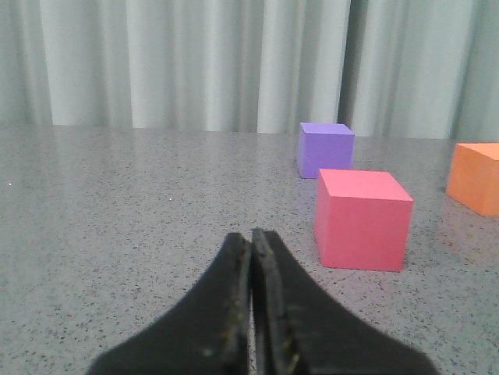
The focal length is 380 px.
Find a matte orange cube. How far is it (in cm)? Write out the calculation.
Pixel: (473, 177)
Endpoints: (472, 143), (472, 209)
Size in the image = 209 - 143 = 66 px
Actual size ≈ 7.3 cm
Distance from the camera = focal length * actual size / size in the image = 380 * 7.3 / 66 = 42.0 cm
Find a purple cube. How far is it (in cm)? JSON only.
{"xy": [324, 144], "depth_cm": 47.2}
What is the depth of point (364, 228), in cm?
28.7
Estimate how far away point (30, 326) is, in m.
0.230
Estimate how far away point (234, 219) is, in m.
0.370
